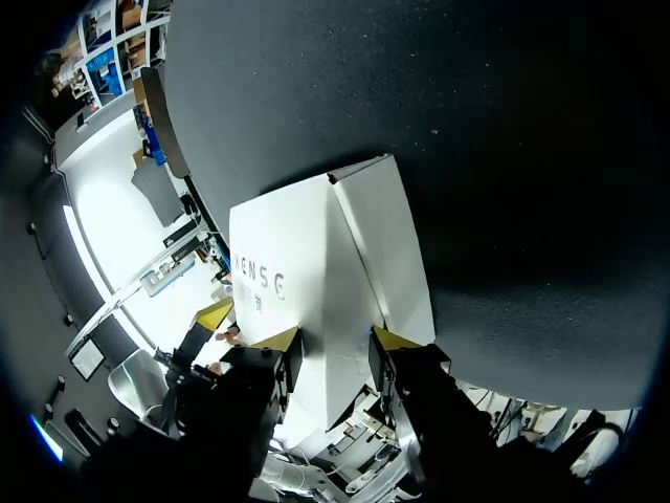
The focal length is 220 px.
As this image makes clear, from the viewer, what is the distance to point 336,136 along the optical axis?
116mm

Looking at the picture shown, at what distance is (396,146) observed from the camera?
0.094 metres

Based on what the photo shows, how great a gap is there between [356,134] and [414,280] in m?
0.086

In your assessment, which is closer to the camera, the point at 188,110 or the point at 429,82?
the point at 429,82

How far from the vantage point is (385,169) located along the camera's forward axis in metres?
0.097

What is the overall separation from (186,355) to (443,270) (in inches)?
9.36

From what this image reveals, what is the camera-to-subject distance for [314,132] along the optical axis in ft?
0.415

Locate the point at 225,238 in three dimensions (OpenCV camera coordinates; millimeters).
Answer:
(-361, -44, 647)

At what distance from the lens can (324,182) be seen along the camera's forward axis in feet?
0.288

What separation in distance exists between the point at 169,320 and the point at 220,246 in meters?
2.409

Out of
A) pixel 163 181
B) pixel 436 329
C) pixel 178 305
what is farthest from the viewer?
pixel 178 305

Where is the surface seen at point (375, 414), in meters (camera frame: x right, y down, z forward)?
(0.217, 0.934, 1.008)

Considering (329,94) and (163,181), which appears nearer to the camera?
(329,94)

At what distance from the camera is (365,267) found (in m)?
0.102

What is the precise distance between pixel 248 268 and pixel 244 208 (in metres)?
0.051

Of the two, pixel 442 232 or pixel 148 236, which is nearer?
pixel 442 232

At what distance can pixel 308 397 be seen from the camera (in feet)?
0.376

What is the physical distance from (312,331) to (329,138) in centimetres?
10.9

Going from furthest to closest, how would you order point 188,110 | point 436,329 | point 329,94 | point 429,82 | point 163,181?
point 163,181, point 188,110, point 436,329, point 329,94, point 429,82

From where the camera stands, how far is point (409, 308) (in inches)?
4.69

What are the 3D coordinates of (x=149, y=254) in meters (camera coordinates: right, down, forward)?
(-2.664, 0.031, 2.280)

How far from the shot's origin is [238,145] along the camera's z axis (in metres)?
0.215

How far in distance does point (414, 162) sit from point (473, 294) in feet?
0.260
